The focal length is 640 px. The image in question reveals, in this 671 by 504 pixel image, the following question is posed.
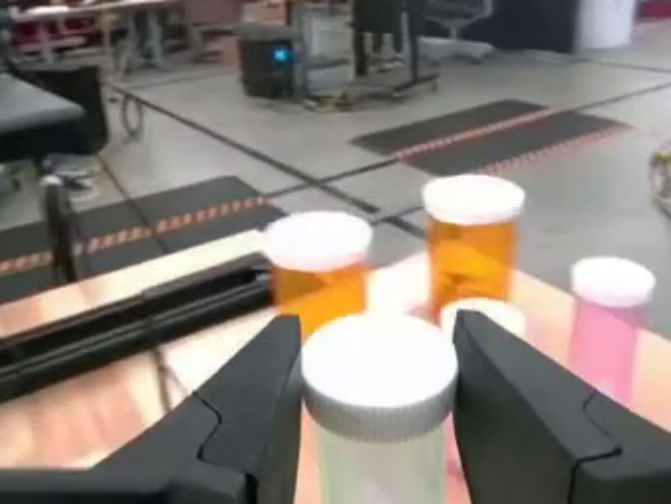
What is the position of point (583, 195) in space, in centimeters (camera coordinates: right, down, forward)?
(112.9, -25.8, 294.7)

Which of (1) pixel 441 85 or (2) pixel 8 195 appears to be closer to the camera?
(2) pixel 8 195

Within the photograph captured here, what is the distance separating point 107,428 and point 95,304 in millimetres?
200

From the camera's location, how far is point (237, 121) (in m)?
4.412

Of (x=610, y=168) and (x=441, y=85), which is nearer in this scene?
(x=610, y=168)

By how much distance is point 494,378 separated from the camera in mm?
84

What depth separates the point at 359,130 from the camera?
407.0 centimetres

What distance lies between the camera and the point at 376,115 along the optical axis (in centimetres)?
437.3

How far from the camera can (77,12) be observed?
5.191 metres

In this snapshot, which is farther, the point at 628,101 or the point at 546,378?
the point at 628,101

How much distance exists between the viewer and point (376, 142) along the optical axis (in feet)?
12.607

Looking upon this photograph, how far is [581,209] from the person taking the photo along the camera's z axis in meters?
2.818

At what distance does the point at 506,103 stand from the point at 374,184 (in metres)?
1.674

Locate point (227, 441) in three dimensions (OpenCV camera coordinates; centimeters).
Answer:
(-1.1, 1.9, 6.5)

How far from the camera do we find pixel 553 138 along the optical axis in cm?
371.2

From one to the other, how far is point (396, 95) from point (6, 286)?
314.7 cm

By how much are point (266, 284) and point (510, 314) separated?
1.434 feet
